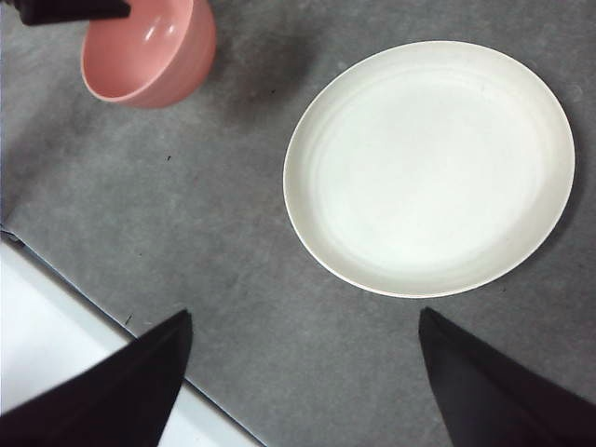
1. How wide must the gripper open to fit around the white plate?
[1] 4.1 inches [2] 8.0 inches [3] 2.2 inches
2
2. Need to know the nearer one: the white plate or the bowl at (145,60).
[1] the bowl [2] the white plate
2
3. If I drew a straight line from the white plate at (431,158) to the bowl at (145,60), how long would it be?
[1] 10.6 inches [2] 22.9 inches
1
